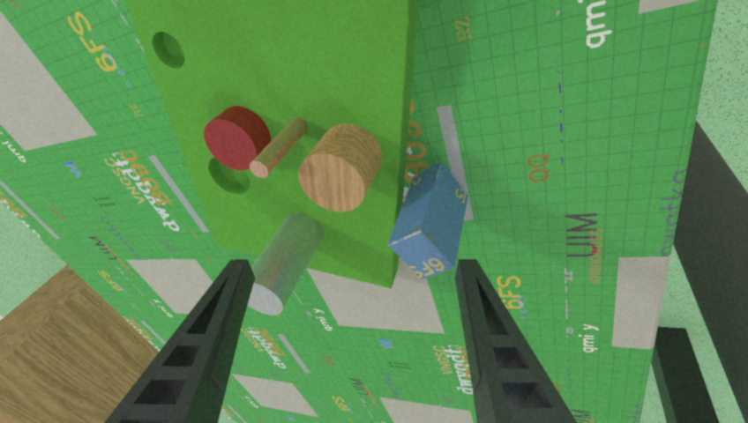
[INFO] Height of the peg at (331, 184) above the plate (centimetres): 2.5
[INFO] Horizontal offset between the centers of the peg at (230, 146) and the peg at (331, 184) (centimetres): 5.5
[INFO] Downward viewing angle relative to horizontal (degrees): 46
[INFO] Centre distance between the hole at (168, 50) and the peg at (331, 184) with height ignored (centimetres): 9.3
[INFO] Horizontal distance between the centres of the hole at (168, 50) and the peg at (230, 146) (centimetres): 4.7
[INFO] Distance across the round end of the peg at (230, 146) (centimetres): 2.7
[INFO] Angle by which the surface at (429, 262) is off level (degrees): 0
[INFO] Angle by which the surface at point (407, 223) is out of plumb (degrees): 0
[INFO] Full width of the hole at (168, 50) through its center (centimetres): 1.6
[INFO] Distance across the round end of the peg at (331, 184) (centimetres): 2.9
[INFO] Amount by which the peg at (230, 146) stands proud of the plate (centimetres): 1.4
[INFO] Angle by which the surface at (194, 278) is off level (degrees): 0
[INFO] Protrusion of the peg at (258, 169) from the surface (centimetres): 3.7
